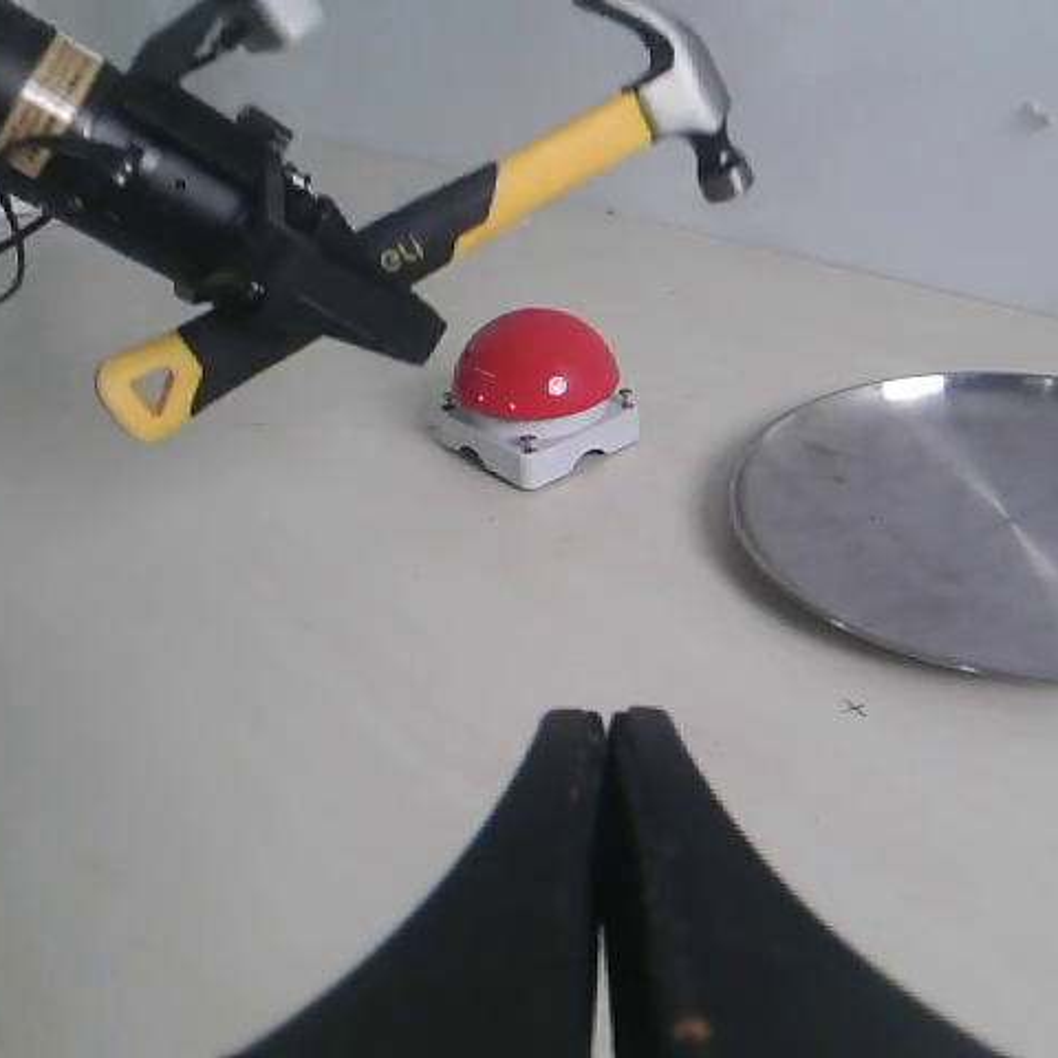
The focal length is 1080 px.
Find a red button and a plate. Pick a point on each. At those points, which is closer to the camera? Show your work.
Red button: pixel (538, 364), depth ≈ 56.1 cm
Plate: pixel (1023, 527), depth ≈ 50.2 cm
Comparison: 50.2 < 56.1
Closer to the camera: plate
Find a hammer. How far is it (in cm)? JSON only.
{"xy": [214, 353], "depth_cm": 44.6}
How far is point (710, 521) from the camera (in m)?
0.533
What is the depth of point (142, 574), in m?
0.538
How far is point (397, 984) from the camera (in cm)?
6.8
